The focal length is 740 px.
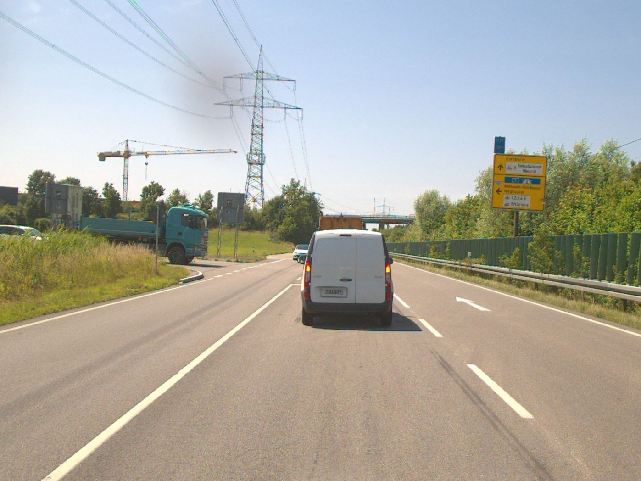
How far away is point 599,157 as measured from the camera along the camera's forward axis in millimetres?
33569

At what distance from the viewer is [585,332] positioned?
13.5 m

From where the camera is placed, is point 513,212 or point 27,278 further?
point 513,212

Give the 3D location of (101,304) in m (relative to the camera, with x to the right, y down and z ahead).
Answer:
(-5.44, 1.51, 18.67)

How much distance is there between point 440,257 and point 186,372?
4222 centimetres

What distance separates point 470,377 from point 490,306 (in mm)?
10704

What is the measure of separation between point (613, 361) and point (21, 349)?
326 inches

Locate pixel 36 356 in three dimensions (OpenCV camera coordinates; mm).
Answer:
(-3767, 1472, 10018)

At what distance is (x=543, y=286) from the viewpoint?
24481 mm

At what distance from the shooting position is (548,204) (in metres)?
36.2

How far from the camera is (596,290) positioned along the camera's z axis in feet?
62.0

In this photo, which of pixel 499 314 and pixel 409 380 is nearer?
pixel 409 380

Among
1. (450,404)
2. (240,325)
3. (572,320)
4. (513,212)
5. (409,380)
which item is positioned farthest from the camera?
(513,212)

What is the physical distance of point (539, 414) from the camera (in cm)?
679

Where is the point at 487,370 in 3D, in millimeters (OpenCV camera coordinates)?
(2099, 1552, 9237)

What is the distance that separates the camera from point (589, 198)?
29.9 meters

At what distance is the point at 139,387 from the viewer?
26.3 feet

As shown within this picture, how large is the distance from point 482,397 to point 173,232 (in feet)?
130

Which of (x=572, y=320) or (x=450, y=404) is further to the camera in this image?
(x=572, y=320)

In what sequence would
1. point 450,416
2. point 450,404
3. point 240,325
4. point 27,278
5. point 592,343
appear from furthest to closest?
point 27,278 > point 240,325 > point 592,343 > point 450,404 > point 450,416

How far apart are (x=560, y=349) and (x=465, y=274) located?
2680 cm

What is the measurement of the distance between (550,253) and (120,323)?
14722 millimetres

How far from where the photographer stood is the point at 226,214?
65.1m
